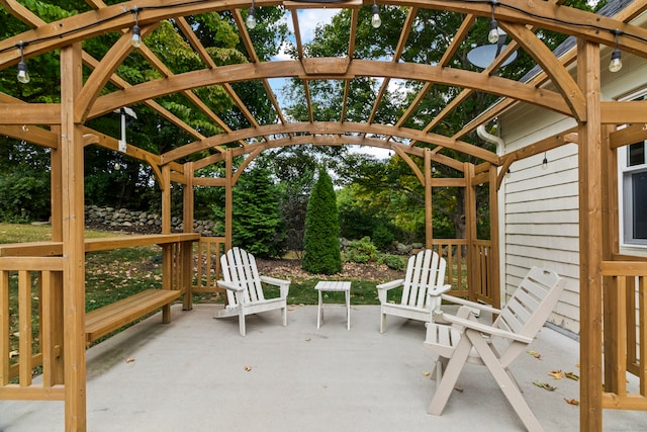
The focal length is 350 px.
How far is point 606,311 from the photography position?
2.36m

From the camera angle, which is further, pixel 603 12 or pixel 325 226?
pixel 325 226

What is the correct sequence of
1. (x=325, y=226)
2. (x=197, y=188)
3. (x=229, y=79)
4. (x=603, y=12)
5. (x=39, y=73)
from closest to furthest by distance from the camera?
(x=229, y=79), (x=603, y=12), (x=39, y=73), (x=325, y=226), (x=197, y=188)

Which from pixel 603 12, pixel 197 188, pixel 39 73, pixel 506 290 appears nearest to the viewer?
pixel 603 12

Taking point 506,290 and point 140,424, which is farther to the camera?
point 506,290

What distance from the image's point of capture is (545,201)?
4.32m

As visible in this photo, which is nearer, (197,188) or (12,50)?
(12,50)

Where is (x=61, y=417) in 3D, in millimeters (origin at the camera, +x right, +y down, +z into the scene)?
(-1644, 1261, 2172)

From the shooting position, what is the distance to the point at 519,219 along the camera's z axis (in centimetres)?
492

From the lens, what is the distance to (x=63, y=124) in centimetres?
206

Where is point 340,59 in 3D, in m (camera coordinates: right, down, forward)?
(0.14, -1.31, 2.90)

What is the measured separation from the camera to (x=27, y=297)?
82.4 inches

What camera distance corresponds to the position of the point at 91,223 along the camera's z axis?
32.1 feet

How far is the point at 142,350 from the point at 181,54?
4.41 metres

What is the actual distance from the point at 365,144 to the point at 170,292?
320 cm

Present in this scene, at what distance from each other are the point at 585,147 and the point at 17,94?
257 inches

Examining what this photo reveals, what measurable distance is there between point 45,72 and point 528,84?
533cm

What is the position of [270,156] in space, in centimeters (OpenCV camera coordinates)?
(-157, -176, 1025)

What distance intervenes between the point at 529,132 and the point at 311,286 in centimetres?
422

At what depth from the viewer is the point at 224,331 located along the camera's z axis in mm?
3947

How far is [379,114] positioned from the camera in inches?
344

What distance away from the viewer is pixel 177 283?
4539 mm

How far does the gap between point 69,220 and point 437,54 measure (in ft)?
27.6
